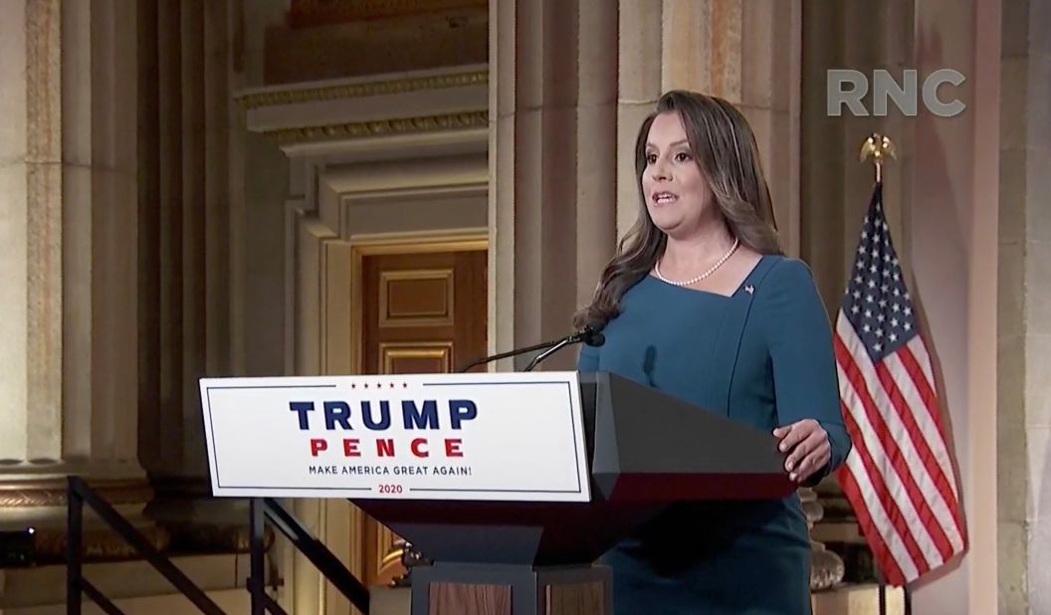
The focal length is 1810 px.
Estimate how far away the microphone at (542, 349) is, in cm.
270.7
